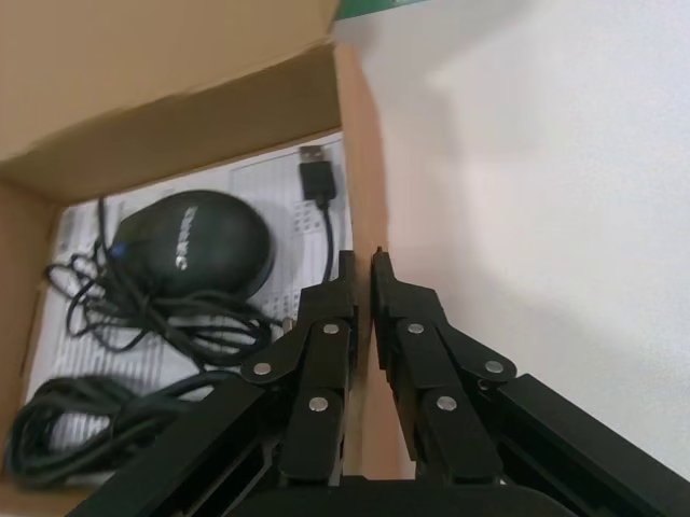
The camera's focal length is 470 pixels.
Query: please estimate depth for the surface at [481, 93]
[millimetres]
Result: The distance between the lens and the surface at [481, 93] is 185 millimetres.
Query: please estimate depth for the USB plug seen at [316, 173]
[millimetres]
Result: The distance between the lens and the USB plug seen at [316, 173] is 207 millimetres.
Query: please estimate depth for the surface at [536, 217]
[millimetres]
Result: The distance between the lens and the surface at [536, 217] is 165 millimetres.
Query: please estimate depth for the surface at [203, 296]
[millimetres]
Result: The distance between the lens and the surface at [203, 296] is 204 millimetres.
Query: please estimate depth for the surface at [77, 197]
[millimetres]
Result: The distance between the lens and the surface at [77, 197] is 284 millimetres.
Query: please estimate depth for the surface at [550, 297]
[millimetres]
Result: The distance between the lens and the surface at [550, 297] is 157 millimetres.
